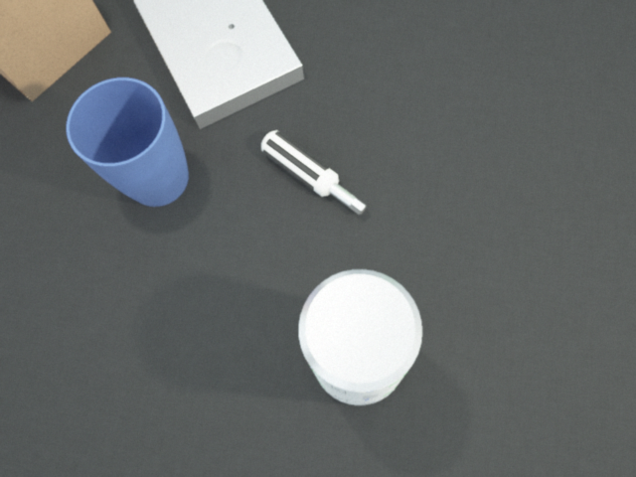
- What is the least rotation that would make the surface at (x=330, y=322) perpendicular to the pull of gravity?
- 0 degrees
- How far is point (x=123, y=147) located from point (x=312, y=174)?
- 15.2 cm
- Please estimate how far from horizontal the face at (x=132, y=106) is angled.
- 87 degrees
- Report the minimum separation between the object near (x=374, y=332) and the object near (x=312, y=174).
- 7.4 cm
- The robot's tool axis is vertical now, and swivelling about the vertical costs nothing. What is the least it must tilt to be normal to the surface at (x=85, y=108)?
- 89 degrees
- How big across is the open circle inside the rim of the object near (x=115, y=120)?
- 6.4 cm
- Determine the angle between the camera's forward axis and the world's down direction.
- 19 degrees
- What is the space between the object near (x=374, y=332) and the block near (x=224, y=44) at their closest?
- 19.6 cm
